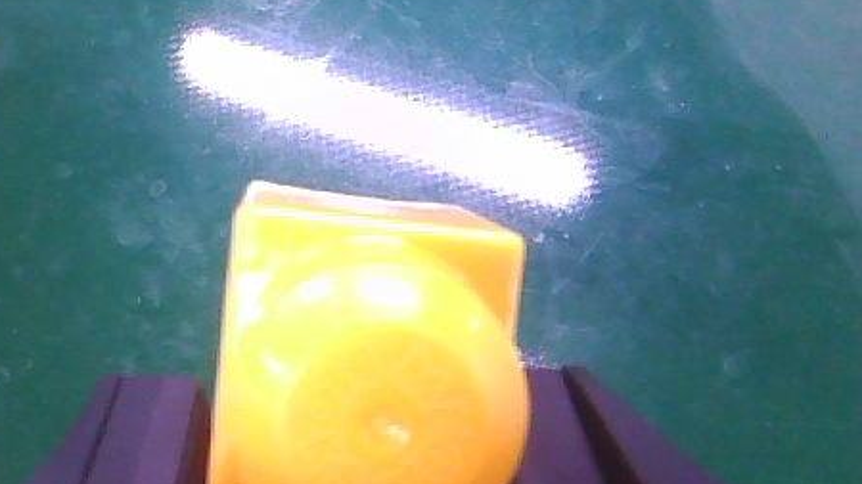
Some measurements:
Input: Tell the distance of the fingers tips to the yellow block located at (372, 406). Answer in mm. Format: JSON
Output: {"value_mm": 36}
